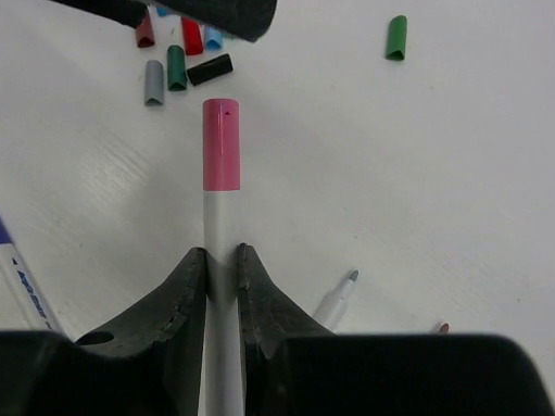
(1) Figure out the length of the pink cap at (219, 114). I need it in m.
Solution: 0.03
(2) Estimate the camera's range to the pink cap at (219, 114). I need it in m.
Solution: 0.14
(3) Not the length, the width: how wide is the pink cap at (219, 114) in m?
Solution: 0.01
